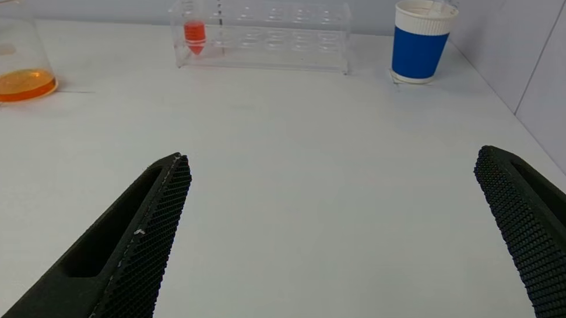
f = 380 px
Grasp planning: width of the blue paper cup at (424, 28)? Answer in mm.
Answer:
63 mm.
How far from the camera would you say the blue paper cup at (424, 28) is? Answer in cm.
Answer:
45.8 cm.
